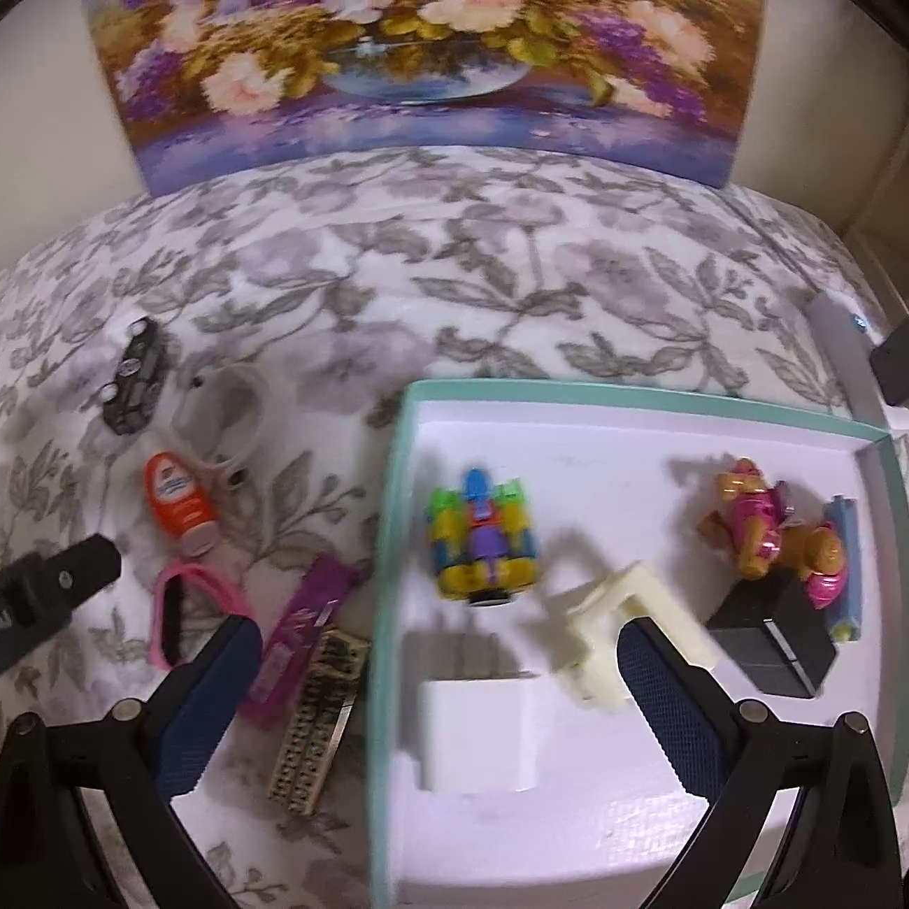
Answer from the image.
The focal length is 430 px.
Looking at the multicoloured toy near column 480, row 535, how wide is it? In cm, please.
3.5 centimetres.
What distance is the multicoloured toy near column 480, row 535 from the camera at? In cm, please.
13.7 centimetres.
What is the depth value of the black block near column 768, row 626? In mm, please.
114 millimetres.
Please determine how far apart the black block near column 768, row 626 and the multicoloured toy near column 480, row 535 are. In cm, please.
11.2 centimetres.
